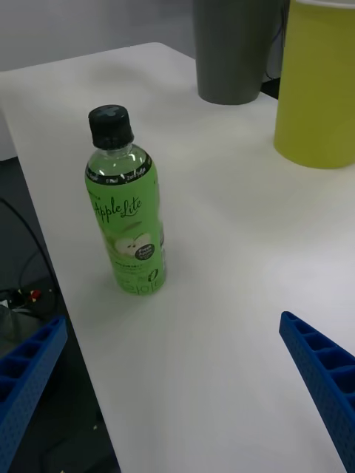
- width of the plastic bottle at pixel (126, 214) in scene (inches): 2.4
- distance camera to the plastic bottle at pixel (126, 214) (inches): 9.7
